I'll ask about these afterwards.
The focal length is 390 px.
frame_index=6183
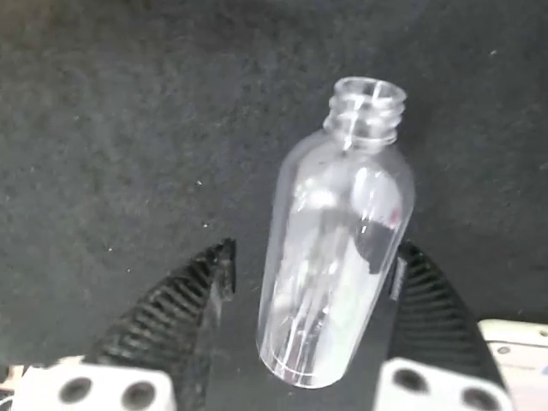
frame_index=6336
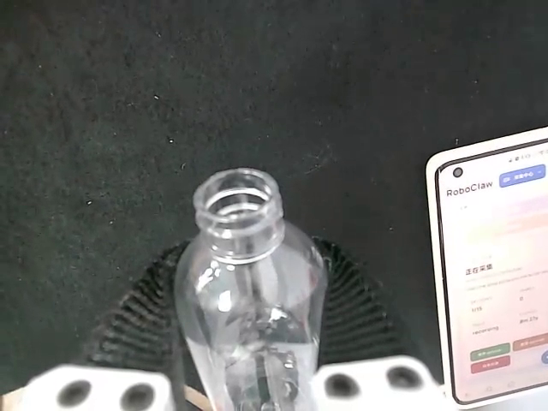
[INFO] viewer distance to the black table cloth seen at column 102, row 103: 172 mm.
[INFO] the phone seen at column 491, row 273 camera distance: 208 mm.
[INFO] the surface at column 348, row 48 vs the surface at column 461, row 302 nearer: The surface at column 348, row 48.
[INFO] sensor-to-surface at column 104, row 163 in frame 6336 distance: 181 mm.
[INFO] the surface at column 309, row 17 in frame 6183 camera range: 112 mm.
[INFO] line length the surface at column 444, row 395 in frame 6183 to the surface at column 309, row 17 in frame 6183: 99 mm.
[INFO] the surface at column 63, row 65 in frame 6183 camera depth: 130 mm.
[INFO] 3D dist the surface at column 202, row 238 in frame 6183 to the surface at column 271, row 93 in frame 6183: 70 mm.
